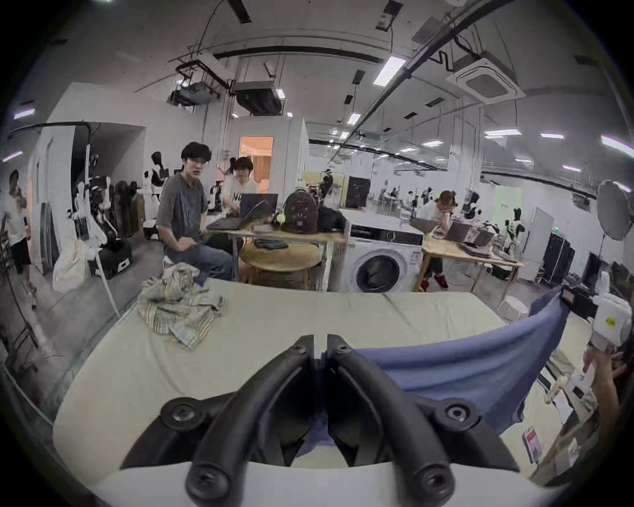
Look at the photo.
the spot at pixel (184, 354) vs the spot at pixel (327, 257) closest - the spot at pixel (184, 354)
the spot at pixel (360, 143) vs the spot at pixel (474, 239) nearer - the spot at pixel (474, 239)
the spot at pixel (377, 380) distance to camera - 6 centimeters
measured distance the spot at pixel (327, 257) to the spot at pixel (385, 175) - 712 centimeters
